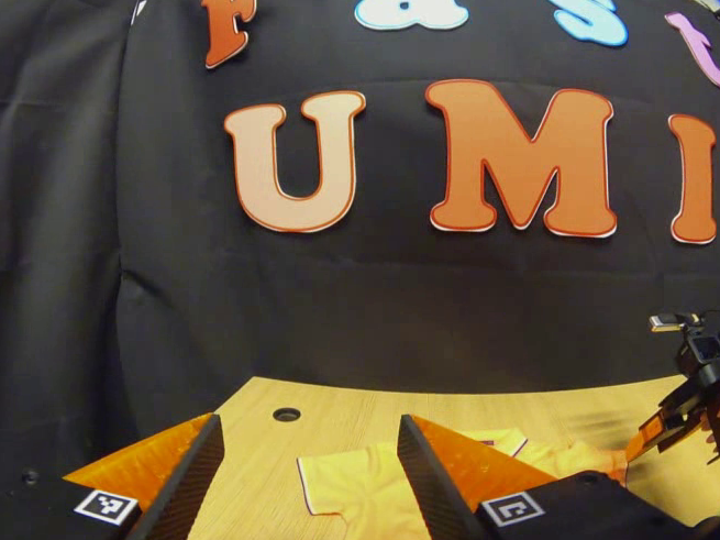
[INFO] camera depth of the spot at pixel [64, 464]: 45.5cm
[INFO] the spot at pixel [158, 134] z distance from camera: 72.8cm
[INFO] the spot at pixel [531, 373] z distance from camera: 69.0cm
